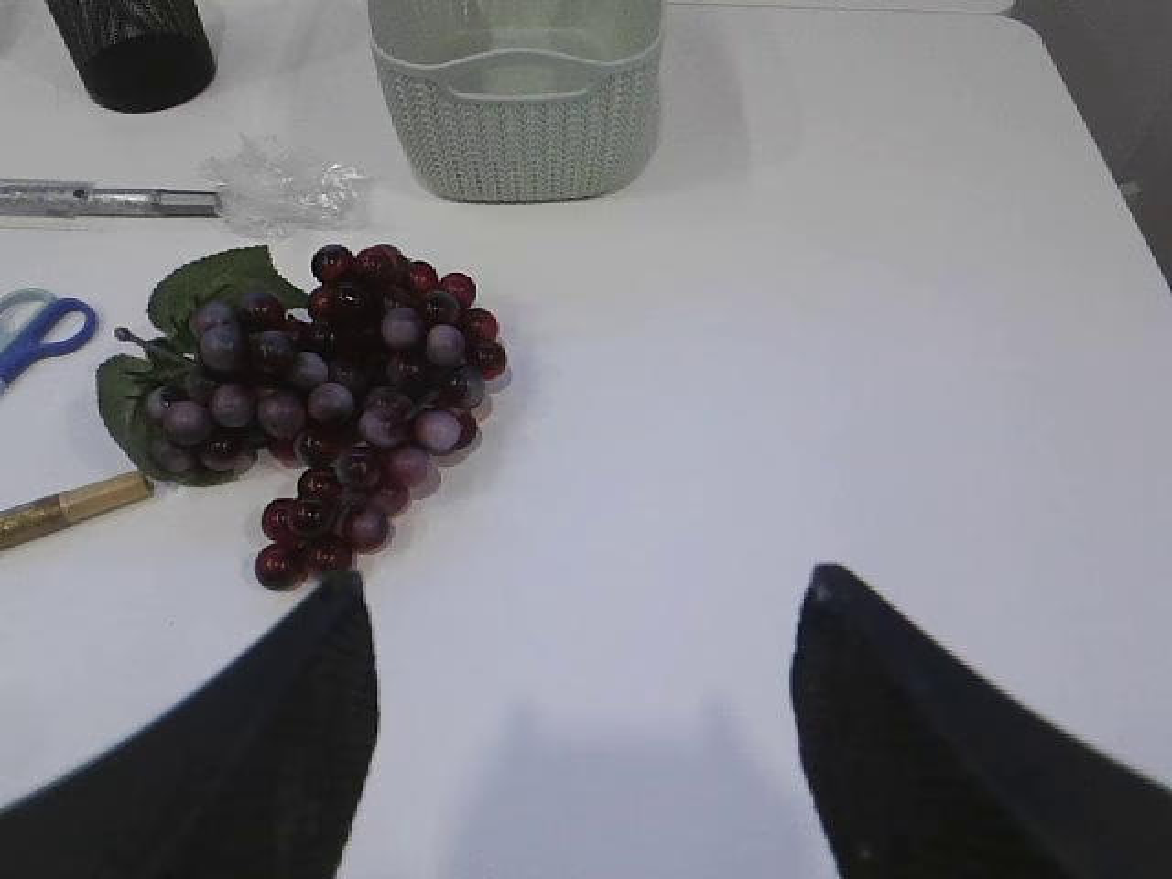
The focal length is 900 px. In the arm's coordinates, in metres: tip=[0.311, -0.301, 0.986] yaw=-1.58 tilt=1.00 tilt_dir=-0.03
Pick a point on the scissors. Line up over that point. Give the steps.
Scissors: at (22, 334)
Spot straight below the gripper: (549, 834)
Error right in the image ≈ -0.255 m
Error up in the image ≈ 0.229 m
Image right, in the arm's axes = (cos(yaw), sin(yaw)) = (cos(-1.58), sin(-1.58)) = (-0.009, -1.000)
Image up, in the arm's axes = (-sin(yaw), cos(yaw)) = (1.000, -0.009)
Move = error right × image right + error up × image up = -0.255 × (-0.009, -1.000) + 0.229 × (1.000, -0.009) = (0.231, 0.253) m
Target = tip + move = (0.311, -0.301) + (0.231, 0.253) = (0.542, -0.048) m
Distance to move = √(0.231² + 0.253²) = 0.343 m
Already lined up (within 0.02 m)? 0.343 ≥ 0.02, so no
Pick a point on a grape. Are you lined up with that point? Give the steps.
Grape: at (279, 412)
Spot straight below the gripper: (549, 834)
Error right in the image ≈ -0.111 m
Error up in the image ≈ 0.155 m
Image right, in the arm's axes = (cos(yaw), sin(yaw)) = (cos(-1.58), sin(-1.58)) = (-0.009, -1.000)
Image up, in the arm's axes = (-sin(yaw), cos(yaw)) = (1.000, -0.009)
Move = error right × image right + error up × image up = -0.111 × (-0.009, -1.000) + 0.155 × (1.000, -0.009) = (0.156, 0.110) m
Target = tip + move = (0.311, -0.301) + (0.156, 0.110) = (0.467, -0.191) m
Distance to move = √(0.156² + 0.110²) = 0.191 m
Lined up (within 0.02 m)? 0.191 ≥ 0.02, so no
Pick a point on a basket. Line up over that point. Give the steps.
Basket: at (519, 99)
Spot straight below the gripper: (549, 834)
Error right in the image ≈ -0.017 m
Error up in the image ≈ 0.323 m
Image right, in the arm's axes = (cos(yaw), sin(yaw)) = (cos(-1.58), sin(-1.58)) = (-0.009, -1.000)
Image up, in the arm's axes = (-sin(yaw), cos(yaw)) = (1.000, -0.009)
Move = error right × image right + error up × image up = -0.017 × (-0.009, -1.000) + 0.323 × (1.000, -0.009) = (0.323, 0.014) m
Target = tip + move = (0.311, -0.301) + (0.323, 0.014) = (0.634, -0.287) m
Distance to move = √(0.323² + 0.014²) = 0.323 m
Already lined up (within 0.02 m)? 0.323 ≥ 0.02, so no
